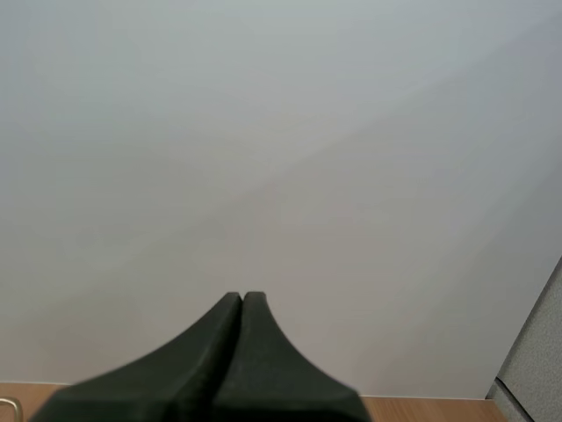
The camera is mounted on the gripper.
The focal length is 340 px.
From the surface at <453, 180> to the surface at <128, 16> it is 36.7cm.
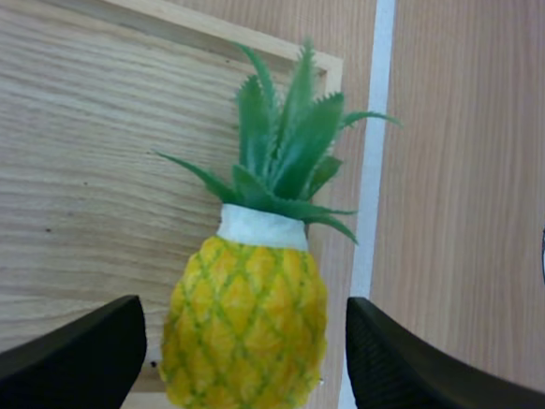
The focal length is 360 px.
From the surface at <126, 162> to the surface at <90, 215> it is 2.6cm.
